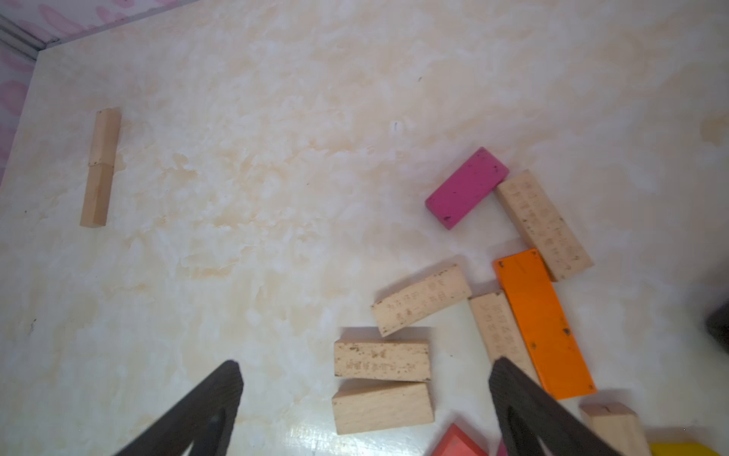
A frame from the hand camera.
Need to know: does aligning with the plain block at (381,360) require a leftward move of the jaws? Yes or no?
no
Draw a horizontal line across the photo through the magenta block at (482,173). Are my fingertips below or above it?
below
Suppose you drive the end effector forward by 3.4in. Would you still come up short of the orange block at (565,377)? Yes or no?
no
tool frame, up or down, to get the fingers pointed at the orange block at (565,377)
down
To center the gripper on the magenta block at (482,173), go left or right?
right
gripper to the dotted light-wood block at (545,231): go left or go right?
right
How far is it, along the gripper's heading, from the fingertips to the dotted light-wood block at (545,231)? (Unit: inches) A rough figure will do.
4
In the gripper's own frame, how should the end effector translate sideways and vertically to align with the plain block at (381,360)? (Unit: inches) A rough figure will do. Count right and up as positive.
[1, -3]
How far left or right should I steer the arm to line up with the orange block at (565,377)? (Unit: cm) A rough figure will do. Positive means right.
13
